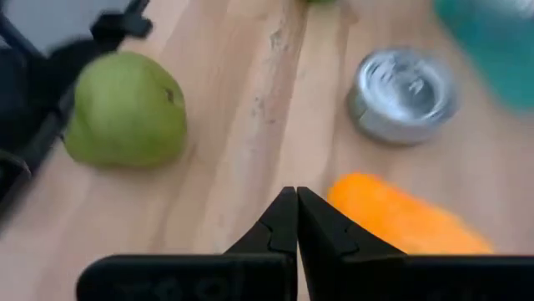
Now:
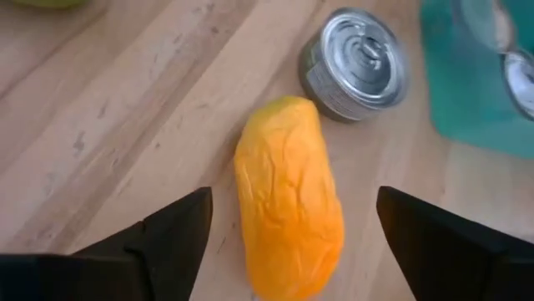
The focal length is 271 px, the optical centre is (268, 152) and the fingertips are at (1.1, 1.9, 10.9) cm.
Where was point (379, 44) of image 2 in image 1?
[412, 66]
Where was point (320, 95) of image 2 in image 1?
[380, 134]
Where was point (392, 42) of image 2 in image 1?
[423, 59]
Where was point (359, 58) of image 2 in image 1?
[399, 88]
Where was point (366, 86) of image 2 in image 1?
[417, 110]
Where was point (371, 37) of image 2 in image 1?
[402, 64]
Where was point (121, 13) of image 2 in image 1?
[206, 142]
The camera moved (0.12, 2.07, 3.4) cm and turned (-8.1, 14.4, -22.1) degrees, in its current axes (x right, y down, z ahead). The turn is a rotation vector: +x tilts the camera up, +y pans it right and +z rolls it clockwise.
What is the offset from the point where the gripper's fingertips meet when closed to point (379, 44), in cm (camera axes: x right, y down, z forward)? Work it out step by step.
Same point in image 1: (412, 66)
Lens distortion: small
Without the rotation = (412, 66) rotated by (8.1, -14.4, 22.1) degrees = (365, 80)
Disparity in y = 80 - 44 = 36 px
Pixels from centre = 80 - 152 = -72 px
Depth = (focal length * move down - pixels from centre * move ahead) / disparity = (271 * 2.07 - (-72) * 3.4) / 36 = (560.97 - (-244.8)) / 36 = 805.77 / 36 = 22.4 cm
Right of the camera = (x - centre x) * depth / focal length = (379 - 268) * 22.4 / 271 = 9.2 cm
Down from the camera = (y - centre y) * depth / focal length = (44 - 152) * 22.4 / 271 = -8.9 cm
Offset = (right, down, depth) - fingertips = (9.2, -8.9, 22.4) - (1.1, 1.9, 10.9) = (8.1, -10.8, 11.5) cm
Between the fingers? no
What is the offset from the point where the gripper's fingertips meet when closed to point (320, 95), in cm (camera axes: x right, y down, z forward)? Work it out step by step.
Same point in image 1: (380, 134)
Lens distortion: small
Without the rotation = (380, 134) rotated by (8.1, -14.4, 22.1) degrees = (314, 127)
Disparity in y = 127 - 95 = 32 px
Pixels from centre = 127 - 152 = -25 px
Depth = (focal length * move down - pixels from centre * move ahead) / disparity = (271 * 2.07 - (-25) * 3.4) / 32 = (560.97 - (-85)) / 32 = 645.97 / 32 = 20.2 cm
Right of the camera = (x - centre x) * depth / focal length = (320 - 268) * 20.2 / 271 = 3.9 cm
Down from the camera = (y - centre y) * depth / focal length = (95 - 152) * 20.2 / 271 = -4.2 cm
Offset = (right, down, depth) - fingertips = (3.9, -4.2, 20.2) - (1.1, 1.9, 10.9) = (2.8, -6.1, 9.3) cm
Between the fingers? no
